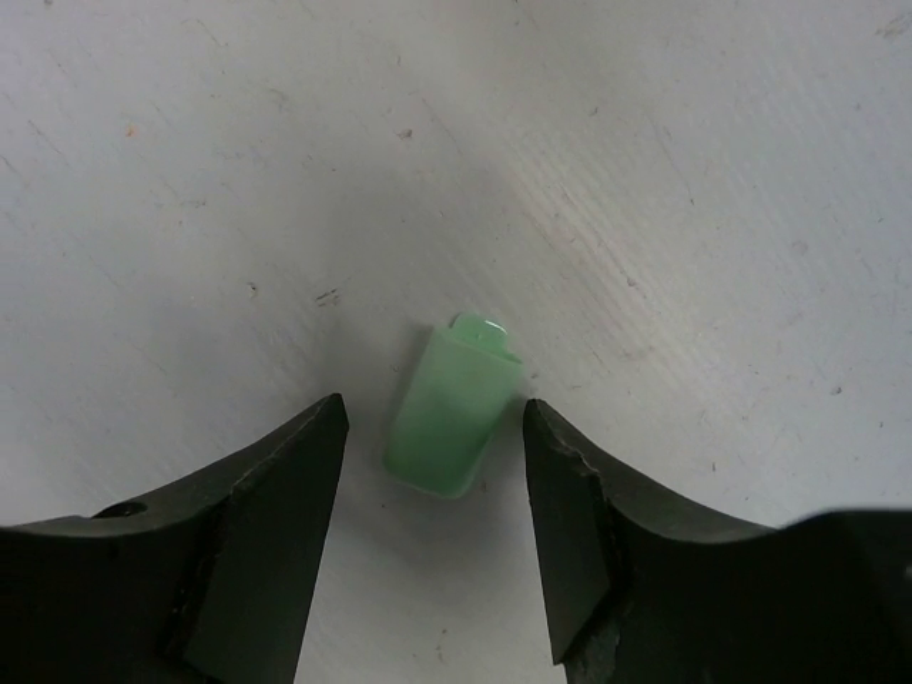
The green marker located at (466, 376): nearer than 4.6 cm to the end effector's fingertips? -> yes
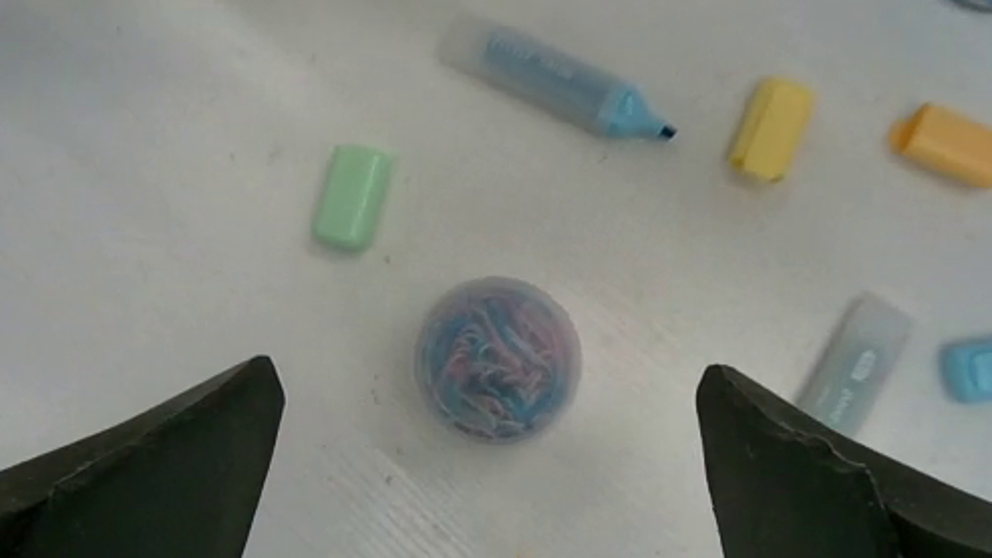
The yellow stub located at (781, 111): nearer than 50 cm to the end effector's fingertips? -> yes
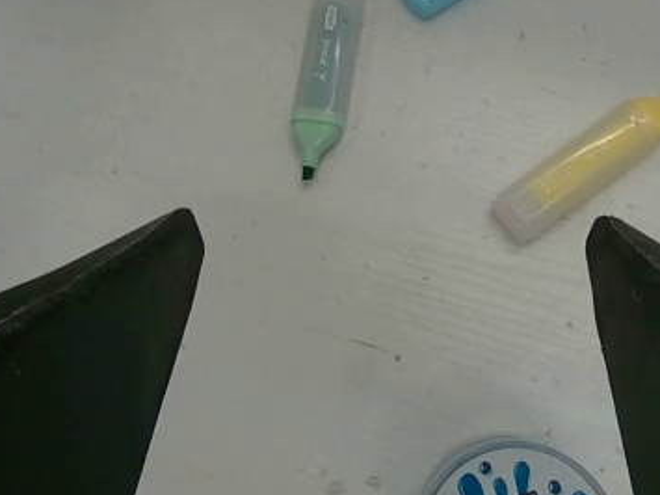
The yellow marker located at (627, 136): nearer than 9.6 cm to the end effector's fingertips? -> no
